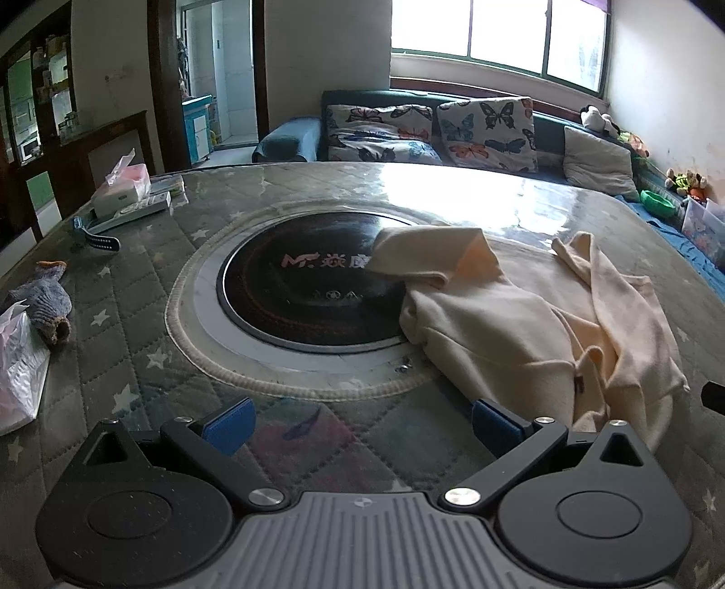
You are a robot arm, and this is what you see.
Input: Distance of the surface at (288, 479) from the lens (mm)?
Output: 162 mm, roughly.
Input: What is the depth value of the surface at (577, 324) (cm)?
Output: I'd estimate 23 cm.
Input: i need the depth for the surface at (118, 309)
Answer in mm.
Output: Maybe 262 mm.
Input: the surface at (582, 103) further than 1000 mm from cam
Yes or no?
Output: yes
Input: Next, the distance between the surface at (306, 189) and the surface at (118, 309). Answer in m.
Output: About 0.31 m.
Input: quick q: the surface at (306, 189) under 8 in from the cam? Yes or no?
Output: no
